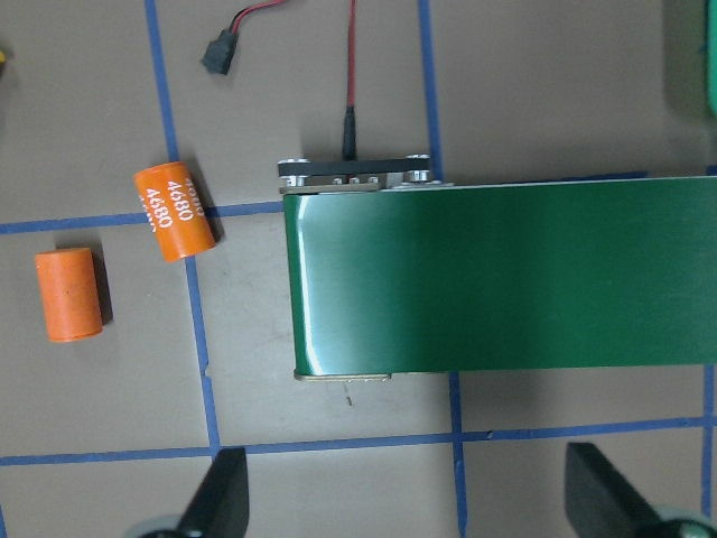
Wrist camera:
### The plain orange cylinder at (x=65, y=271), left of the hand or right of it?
left

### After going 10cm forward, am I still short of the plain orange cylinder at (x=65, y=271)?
yep

